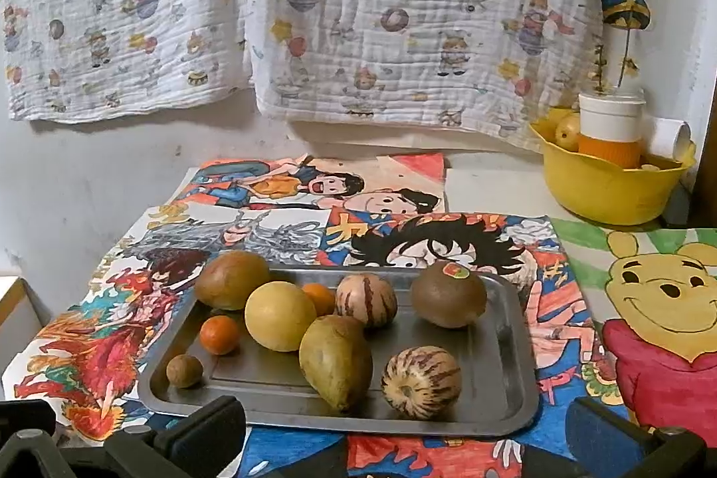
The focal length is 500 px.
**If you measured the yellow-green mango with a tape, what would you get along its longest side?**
It measures roughly 71mm.

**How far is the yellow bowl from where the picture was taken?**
522mm or so.

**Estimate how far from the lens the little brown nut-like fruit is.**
354mm, roughly.

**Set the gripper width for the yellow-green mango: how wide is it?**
50mm or so.

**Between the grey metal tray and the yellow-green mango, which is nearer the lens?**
That would be the yellow-green mango.

